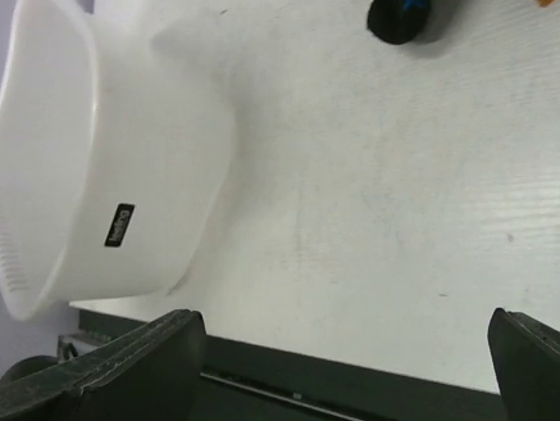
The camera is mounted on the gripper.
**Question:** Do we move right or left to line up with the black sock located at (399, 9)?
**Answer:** Right

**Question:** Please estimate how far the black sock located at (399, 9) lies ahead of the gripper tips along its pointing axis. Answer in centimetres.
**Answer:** 25 cm

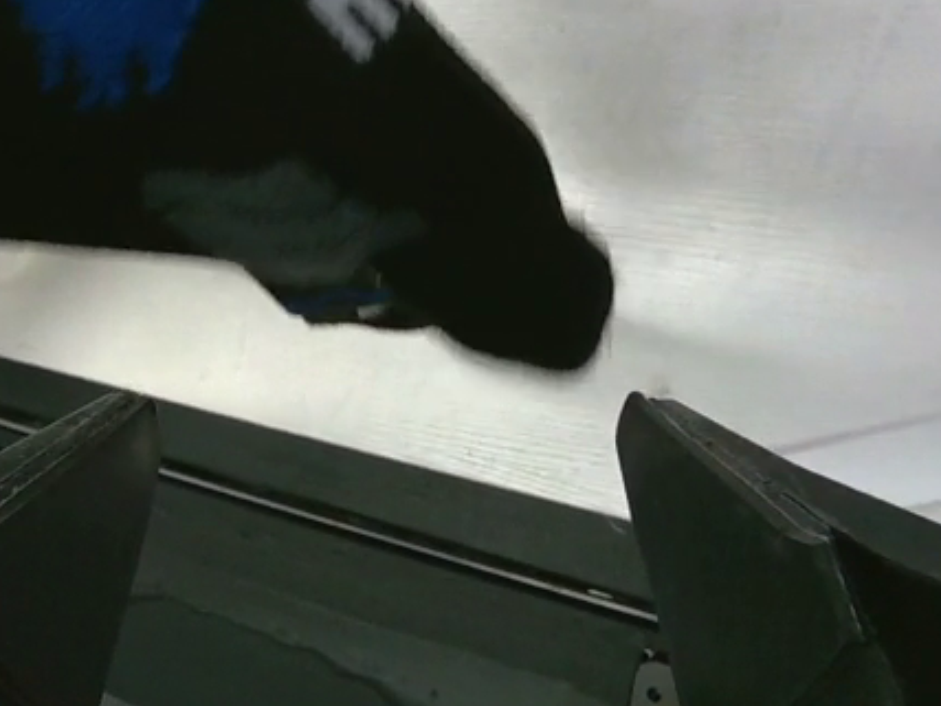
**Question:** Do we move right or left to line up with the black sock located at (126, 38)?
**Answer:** Left

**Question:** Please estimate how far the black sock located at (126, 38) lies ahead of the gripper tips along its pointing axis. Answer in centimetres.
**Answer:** 1 cm

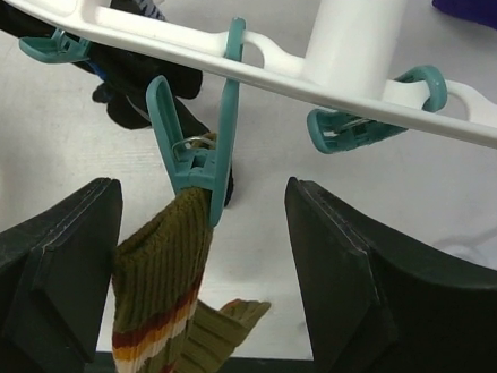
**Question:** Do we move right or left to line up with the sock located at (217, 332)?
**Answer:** Right

